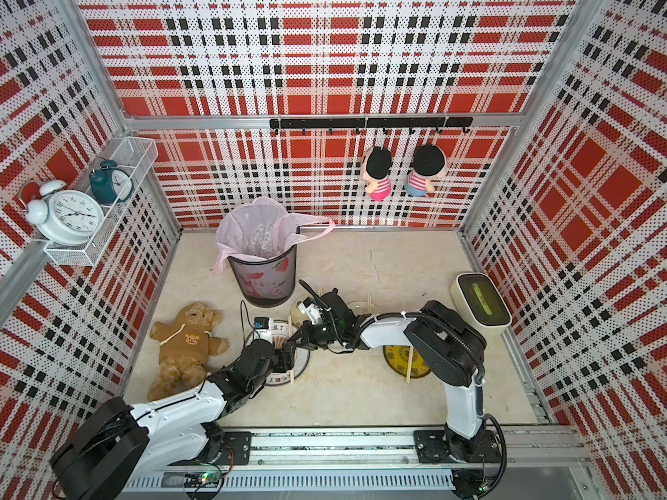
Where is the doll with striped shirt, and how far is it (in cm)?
(418, 183), 100.6 cm
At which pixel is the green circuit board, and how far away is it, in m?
(211, 478), 0.703 m
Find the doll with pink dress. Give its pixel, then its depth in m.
(377, 179), 0.988 m
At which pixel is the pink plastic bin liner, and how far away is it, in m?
(259, 229), 0.982 m
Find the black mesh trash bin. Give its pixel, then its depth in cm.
(270, 282), 89.3 cm
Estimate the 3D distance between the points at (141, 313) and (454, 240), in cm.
119.1
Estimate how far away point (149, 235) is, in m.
1.09
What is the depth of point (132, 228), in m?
0.98
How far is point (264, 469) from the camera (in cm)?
72.6
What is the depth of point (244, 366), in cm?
65.4
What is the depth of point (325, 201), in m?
1.21
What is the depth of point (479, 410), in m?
0.59
